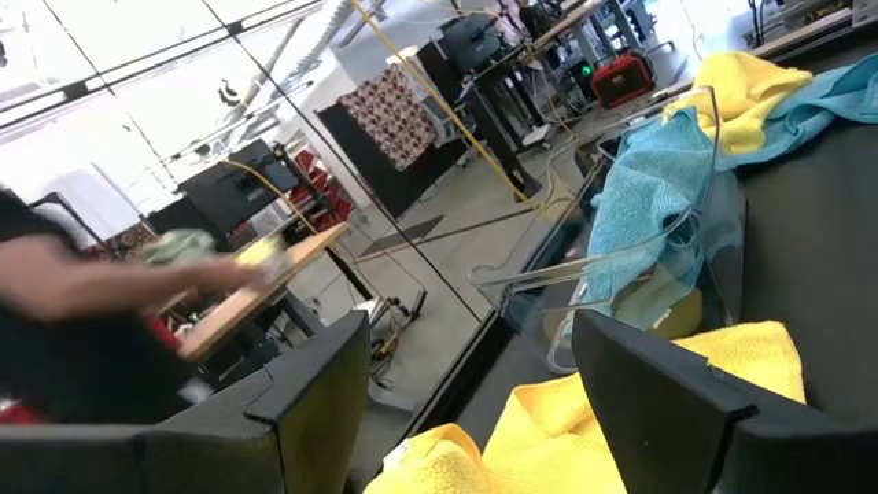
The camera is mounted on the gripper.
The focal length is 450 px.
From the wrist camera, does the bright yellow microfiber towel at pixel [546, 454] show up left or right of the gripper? right
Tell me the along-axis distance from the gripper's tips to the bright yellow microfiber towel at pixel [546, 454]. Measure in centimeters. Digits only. 10.3
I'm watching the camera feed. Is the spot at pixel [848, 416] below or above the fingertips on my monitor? below
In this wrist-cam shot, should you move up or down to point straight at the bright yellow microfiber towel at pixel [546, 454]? down
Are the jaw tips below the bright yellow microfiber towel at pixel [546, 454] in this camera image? no
